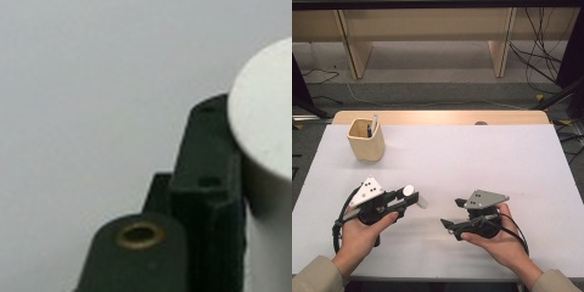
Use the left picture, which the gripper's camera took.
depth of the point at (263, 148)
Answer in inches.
Its depth is about 3.4 inches.
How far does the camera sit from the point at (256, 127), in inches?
Around 3.5 inches.
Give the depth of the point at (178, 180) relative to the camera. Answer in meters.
Maybe 0.081 meters.
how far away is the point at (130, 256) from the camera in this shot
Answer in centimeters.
Approximately 7.0 centimeters.
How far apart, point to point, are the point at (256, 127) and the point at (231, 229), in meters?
It's about 0.018 meters.
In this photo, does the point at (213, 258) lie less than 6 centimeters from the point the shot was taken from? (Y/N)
N
